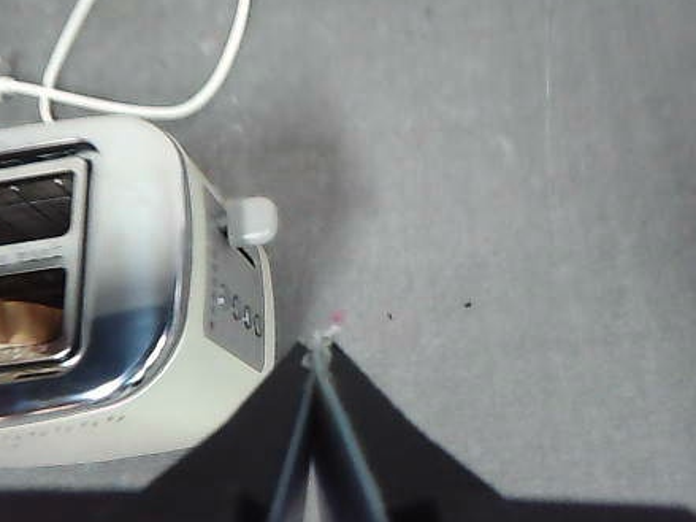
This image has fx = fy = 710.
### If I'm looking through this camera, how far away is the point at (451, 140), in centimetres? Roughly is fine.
Roughly 53 centimetres from the viewpoint.

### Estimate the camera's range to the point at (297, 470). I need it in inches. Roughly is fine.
About 4 inches.

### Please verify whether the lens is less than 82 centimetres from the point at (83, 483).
Yes

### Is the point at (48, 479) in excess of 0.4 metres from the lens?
Yes

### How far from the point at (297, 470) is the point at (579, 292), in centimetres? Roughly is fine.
Straight line: 41 centimetres.

